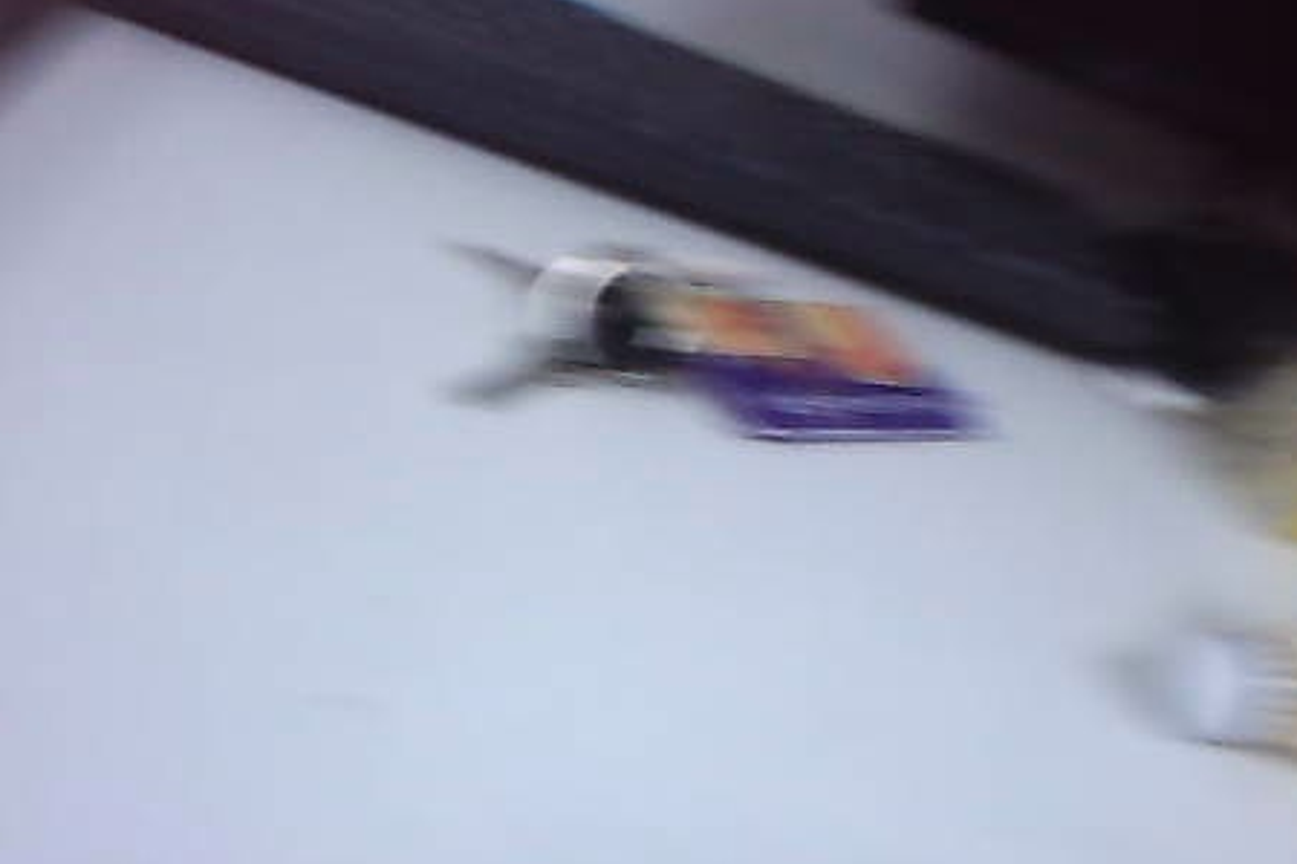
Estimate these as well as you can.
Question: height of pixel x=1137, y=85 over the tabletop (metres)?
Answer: Approx. 0.092 m

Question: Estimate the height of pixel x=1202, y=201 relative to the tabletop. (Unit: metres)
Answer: Approx. 0.044 m

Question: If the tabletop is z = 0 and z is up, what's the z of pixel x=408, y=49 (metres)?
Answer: Approx. 0.022 m

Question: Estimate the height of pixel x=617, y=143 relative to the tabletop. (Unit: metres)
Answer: Approx. 0.019 m

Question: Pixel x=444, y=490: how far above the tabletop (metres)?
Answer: Approx. 0.000 m

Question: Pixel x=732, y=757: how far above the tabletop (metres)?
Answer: Approx. 0.000 m

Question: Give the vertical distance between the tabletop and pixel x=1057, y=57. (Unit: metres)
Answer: Approx. 0.089 m

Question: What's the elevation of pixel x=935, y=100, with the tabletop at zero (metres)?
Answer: Approx. 0.036 m

